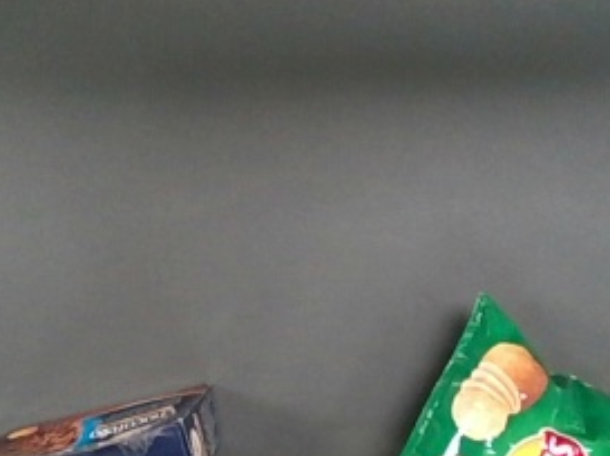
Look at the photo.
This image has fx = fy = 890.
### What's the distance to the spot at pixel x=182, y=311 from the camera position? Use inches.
~24.2 in

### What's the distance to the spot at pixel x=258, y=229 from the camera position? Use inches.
~24.3 in

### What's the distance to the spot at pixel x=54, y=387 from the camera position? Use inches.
~24.1 in

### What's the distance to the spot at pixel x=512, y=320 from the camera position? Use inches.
~24.2 in

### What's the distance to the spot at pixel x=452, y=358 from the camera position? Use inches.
~23.2 in

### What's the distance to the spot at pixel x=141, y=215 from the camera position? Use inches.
~24.2 in

